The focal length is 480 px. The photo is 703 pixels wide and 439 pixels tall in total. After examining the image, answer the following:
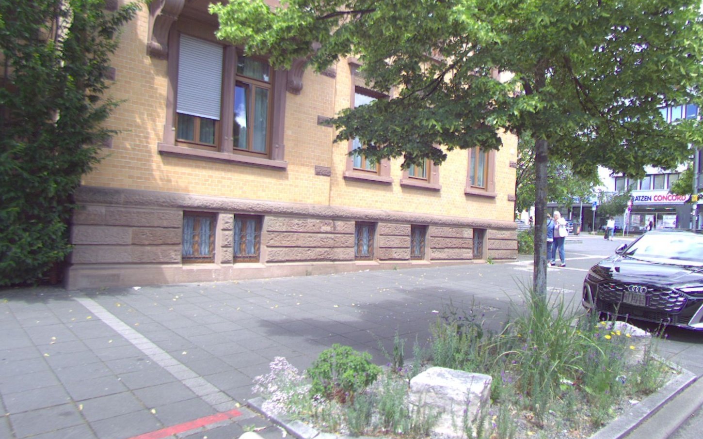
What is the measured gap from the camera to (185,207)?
28.4ft

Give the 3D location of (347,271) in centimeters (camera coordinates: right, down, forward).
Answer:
(-9, 116, 1111)

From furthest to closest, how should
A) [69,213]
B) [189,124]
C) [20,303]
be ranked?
1. [189,124]
2. [69,213]
3. [20,303]

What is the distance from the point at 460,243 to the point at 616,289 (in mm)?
6706

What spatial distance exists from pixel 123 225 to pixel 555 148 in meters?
6.68

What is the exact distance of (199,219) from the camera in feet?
29.7

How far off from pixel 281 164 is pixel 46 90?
4239 millimetres

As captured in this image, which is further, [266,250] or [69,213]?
[266,250]

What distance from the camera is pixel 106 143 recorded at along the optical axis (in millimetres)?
7850

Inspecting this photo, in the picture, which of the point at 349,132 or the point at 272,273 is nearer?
the point at 349,132

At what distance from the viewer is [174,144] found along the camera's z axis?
27.9 ft

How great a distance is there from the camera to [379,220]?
1204cm

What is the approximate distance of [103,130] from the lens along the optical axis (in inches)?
292

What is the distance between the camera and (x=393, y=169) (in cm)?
1238

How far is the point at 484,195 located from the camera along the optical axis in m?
15.0

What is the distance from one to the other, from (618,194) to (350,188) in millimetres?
48577

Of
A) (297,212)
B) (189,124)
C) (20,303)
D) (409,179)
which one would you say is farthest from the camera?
(409,179)

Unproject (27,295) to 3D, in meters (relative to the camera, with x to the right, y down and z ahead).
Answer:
(-4.65, 1.05, 6.81)

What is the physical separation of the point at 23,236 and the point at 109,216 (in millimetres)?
1307

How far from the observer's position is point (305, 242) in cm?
1034

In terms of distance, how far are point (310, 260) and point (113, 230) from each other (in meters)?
4.05

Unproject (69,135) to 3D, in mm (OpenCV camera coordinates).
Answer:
(-4015, -1145, 6792)

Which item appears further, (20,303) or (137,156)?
(137,156)
